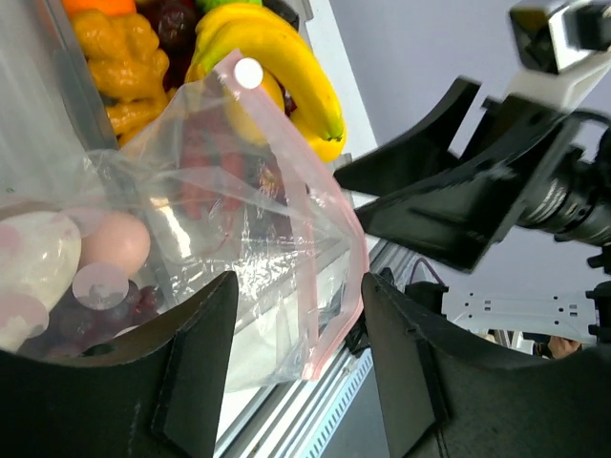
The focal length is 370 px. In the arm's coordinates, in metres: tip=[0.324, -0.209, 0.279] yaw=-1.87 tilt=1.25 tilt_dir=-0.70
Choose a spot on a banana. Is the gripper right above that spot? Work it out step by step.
Banana: at (276, 57)
Going straight down, the gripper lands at: (63, 291)
Gap right in the image ≈ 0.117 m
Gap up in the image ≈ 0.232 m
Image right, in the arm's axes = (cos(yaw), sin(yaw)) = (cos(-1.87), sin(-1.87)) = (-0.295, -0.956)
Image up, in the arm's axes = (-sin(yaw), cos(yaw)) = (0.956, -0.295)
Move = gap right × image right + gap up × image up = 0.117 × (-0.295, -0.956) + 0.232 × (0.956, -0.295) = (0.187, -0.180) m
Target = tip + move = (0.324, -0.209) + (0.187, -0.180) = (0.511, -0.389) m
Distance to move = √(0.187² + (-0.180)²) = 0.260 m
Lined up (within 0.02 m)? 0.260 ≥ 0.02, so no
